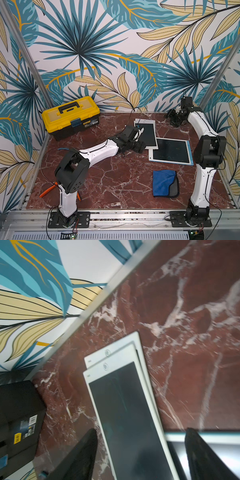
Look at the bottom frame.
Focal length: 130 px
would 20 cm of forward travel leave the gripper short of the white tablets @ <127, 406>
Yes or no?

no

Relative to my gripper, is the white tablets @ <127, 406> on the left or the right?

left

